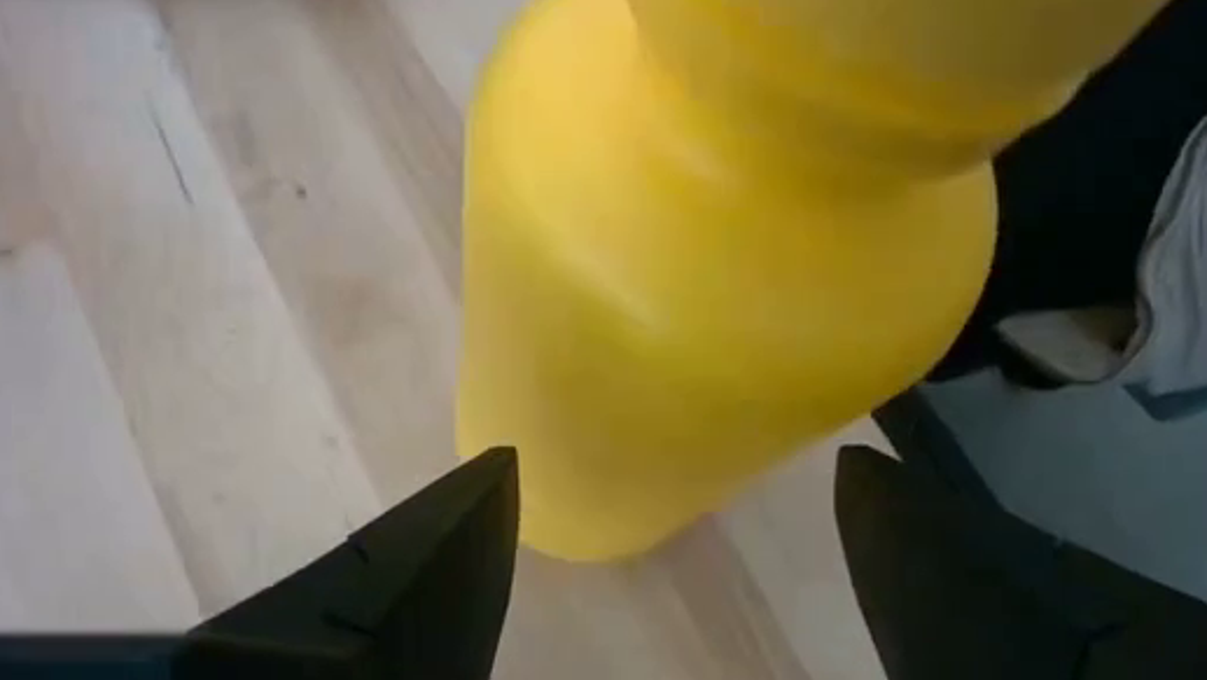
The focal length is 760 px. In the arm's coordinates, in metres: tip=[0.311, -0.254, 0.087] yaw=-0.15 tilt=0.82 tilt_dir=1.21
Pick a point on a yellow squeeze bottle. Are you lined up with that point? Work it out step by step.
Yellow squeeze bottle: at (762, 85)
Where the gripper would land if lowered vertically: (685, 472)
Gap right in the picture ≈ -0.012 m (measured parallel to the ground, though from here the point appears right of the landing spot)
Gap up in the picture ≈ 0.016 m
Picture right, in the arm's axes = (cos(yaw), sin(yaw)) = (cos(-0.15), sin(-0.15)) = (0.989, -0.149)
Picture up, in the arm's axes = (-sin(yaw), cos(yaw)) = (0.149, 0.989)
Move = gap right * picture right + gap up * picture up = -0.012 * (0.989, -0.149) + 0.016 * (0.149, 0.989) = (-0.009, 0.018) m
Goal = tip + move = (0.311, -0.254) + (-0.009, 0.018) = (0.302, -0.236) m
Distance to move = sqrt((-0.009)^2 + 0.018^2) = 0.02012 m
Lined up (within 0.02 m)? 0.02012 >= 0.02, so no
